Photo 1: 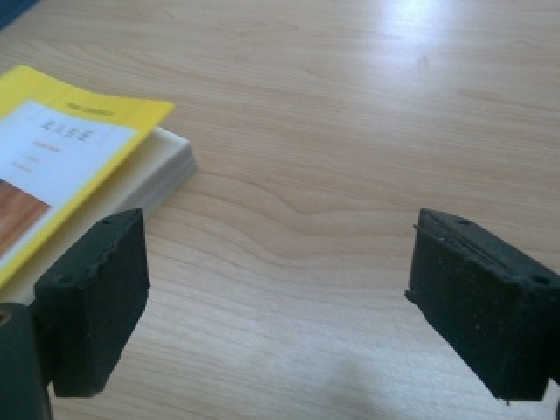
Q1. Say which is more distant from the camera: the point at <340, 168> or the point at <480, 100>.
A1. The more distant is the point at <480, 100>.

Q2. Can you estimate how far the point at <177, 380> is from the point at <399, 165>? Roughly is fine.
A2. Close to 0.14 meters.

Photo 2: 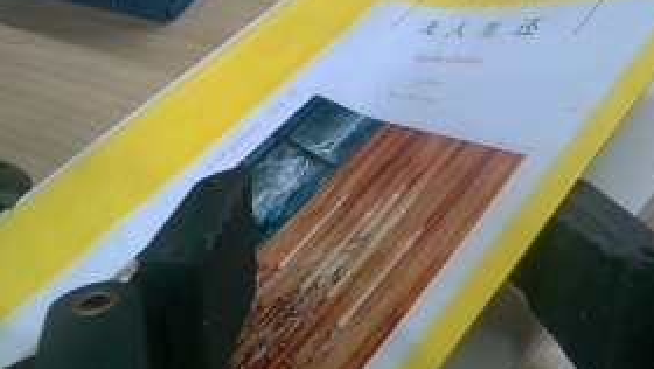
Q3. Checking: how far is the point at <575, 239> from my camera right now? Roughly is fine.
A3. Roughly 0.07 meters.

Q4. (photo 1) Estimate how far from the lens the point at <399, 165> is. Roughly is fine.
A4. It's about 0.20 meters away.

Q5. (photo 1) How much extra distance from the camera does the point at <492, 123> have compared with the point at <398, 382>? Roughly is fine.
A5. Looks like 0.08 meters.

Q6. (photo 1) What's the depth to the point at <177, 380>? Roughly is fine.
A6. It's 0.14 meters away.

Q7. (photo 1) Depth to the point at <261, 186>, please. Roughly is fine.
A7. Roughly 0.19 meters.

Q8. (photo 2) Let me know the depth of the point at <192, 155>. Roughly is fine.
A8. It's roughly 0.16 meters from the lens.

